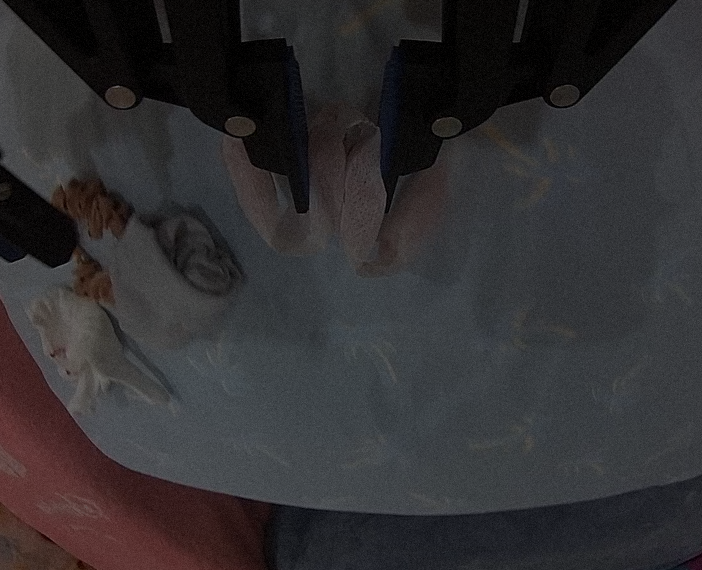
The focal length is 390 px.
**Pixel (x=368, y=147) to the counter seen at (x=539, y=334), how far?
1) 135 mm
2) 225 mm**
1)

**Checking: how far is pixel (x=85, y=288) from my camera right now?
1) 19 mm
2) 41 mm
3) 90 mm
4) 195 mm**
4)

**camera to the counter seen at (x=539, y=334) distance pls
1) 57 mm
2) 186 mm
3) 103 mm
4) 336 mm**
2)

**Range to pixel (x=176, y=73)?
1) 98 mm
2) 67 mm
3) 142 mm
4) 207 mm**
2)

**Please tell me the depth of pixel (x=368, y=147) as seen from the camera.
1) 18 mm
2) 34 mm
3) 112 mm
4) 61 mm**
3)

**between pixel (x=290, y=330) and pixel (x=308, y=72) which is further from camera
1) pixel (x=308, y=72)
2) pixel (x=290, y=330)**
2)

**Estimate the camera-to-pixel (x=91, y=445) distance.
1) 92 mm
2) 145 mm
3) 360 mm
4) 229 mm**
3)

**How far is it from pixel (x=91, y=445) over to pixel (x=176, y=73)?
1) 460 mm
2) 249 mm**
1)

